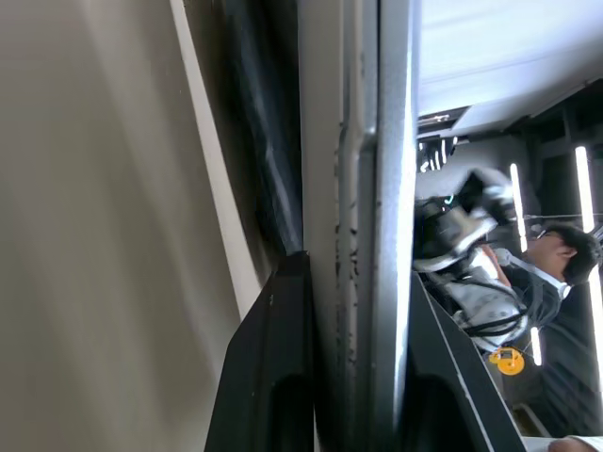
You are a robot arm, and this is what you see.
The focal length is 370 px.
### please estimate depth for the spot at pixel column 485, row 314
Approximately 38.8 centimeters

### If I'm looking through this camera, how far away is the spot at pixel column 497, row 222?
Approximately 33.2 centimeters

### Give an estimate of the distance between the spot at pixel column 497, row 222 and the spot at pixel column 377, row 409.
Approximately 31.9 centimeters

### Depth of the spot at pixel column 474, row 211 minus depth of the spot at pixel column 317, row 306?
Approximately 26.6 centimeters

